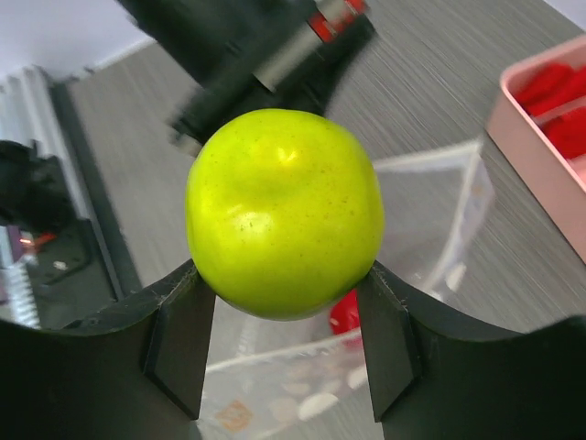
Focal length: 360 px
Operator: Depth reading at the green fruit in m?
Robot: about 0.098 metres
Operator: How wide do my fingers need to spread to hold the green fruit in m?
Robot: about 0.060 metres
